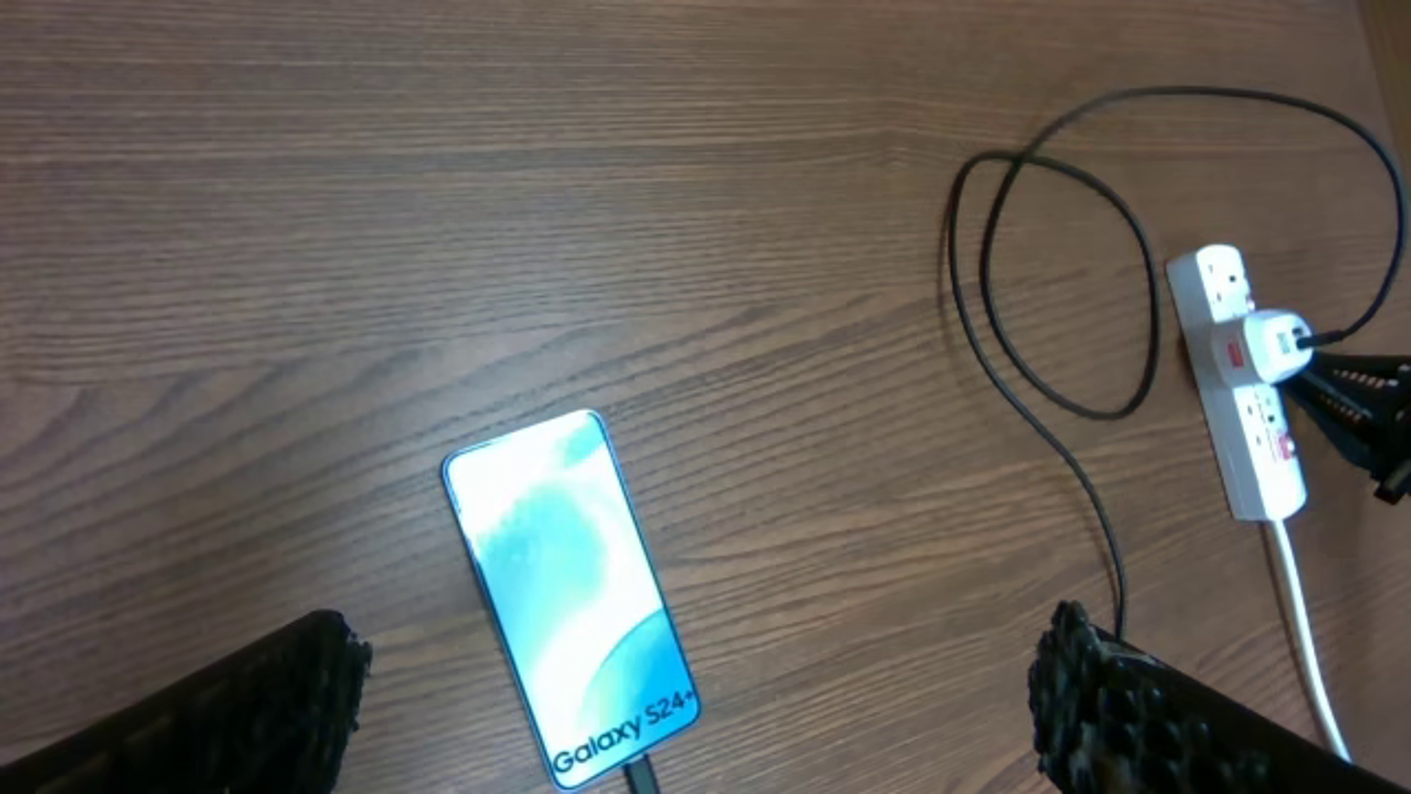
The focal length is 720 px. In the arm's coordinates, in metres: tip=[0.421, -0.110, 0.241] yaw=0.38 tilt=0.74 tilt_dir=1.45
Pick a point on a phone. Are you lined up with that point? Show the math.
Phone: pixel (536, 486)
Going straight down, the gripper lands at: (479, 564)
Offset right in the picture ≈ 0.023 m
Offset up in the picture ≈ 0.034 m
Picture right, in the arm's axes = (cos(yaw), sin(yaw)) = (cos(0.38), sin(0.38)) = (0.929, 0.371)
Picture up, in the arm's axes = (-sin(yaw), cos(yaw)) = (-0.371, 0.929)
Move = offset right × picture right + offset up × picture up = 0.023 × (0.929, 0.371) + 0.034 × (-0.371, 0.929) = (0.009, 0.040) m
New position = tip + move = (0.421, -0.110) + (0.009, 0.040) = (0.430, -0.070) m
Length of the move = √(0.009² + 0.040²) = 0.041 m
Lined up (within 0.02 m)? 0.041 ≥ 0.02, so no
